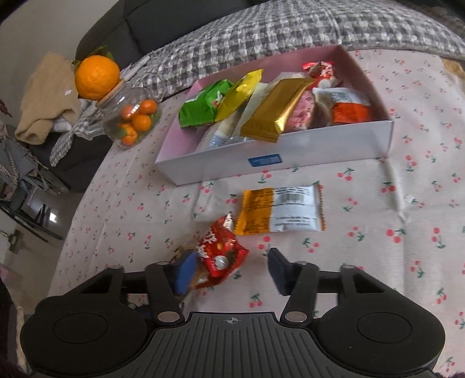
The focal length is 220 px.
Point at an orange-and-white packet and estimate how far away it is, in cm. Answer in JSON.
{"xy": [280, 211], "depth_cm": 16.9}
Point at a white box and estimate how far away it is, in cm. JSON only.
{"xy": [276, 158], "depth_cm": 19.8}
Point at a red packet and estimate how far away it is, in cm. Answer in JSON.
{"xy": [222, 251], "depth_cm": 15.4}
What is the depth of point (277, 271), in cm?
10.6
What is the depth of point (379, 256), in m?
0.13
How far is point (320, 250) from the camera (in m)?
0.15
